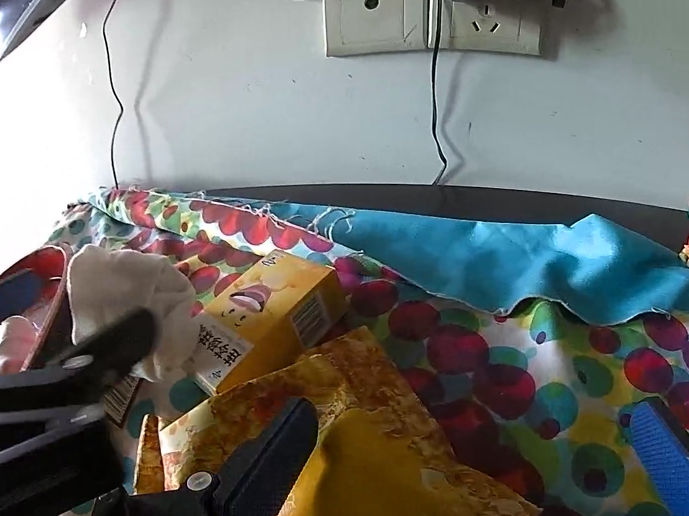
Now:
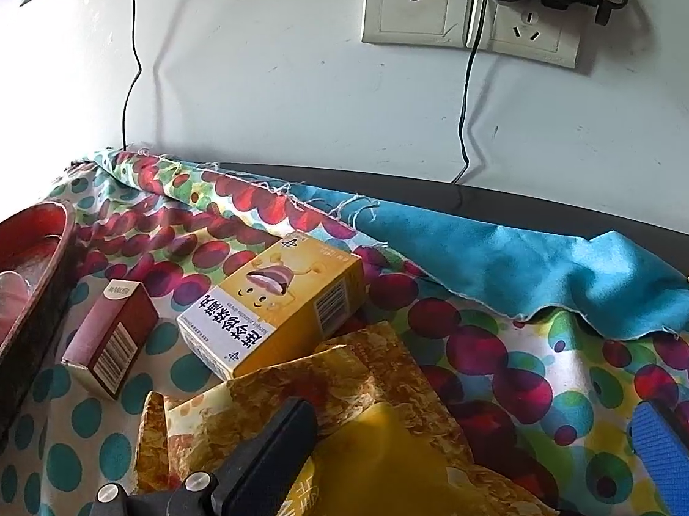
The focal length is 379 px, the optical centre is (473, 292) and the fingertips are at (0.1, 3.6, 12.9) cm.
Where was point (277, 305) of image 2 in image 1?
[255, 323]
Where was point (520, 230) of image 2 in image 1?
[500, 224]
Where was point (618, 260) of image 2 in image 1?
[601, 243]
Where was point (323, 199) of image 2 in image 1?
[304, 215]
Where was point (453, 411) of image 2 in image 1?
[434, 411]
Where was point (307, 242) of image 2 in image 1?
[285, 259]
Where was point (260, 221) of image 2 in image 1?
[246, 243]
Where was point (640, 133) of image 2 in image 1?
[615, 112]
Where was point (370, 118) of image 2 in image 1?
[345, 130]
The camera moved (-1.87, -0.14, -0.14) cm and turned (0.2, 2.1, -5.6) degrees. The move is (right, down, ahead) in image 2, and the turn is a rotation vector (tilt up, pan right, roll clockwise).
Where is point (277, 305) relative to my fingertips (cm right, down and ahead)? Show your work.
Match in image 1: (255, 323)
Lens distortion: too large to triangulate
Estimated depth ≈ 14.8 cm
Right of the camera ≈ -8.5 cm
Down from the camera ≈ 0.6 cm
From the fingertips = (right, down, depth) - fingertips = (-8.5, 0.6, 14.8) - (0.1, 3.6, 12.9) = (-8.6, -3.0, 1.9) cm
Between the fingers? no
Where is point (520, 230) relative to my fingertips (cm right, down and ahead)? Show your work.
Match in image 1: (500, 224)
Lens distortion: small
Corrected for the turn = (500, 224) rotated by (-0.2, -2.1, 5.6) degrees = (492, 228)
Shift in x = 492 - 520 = -28 px
Pixels from centre = 492 - 473 = 19 px
Depth = (focal length · move right - pixels from centre · move ahead) / shift = (379 · (-1.87) - 19 · (-0.14)) / (-28) = (-708.73 - (-2.66)) / (-28) = -706.07 / (-28) = 25.2 cm
Right of the camera = (x - centre x) · depth / focal length = (520 - 473) · 25.2 / 379 = 3.1 cm
Down from the camera = (y - centre y) · depth / focal length = (230 - 292) · 25.2 / 379 = -4.1 cm
From the fingertips = (right, down, depth) - fingertips = (3.1, -4.1, 25.2) - (0.1, 3.6, 12.9) = (3.0, -7.7, 12.3) cm
Between the fingers? no
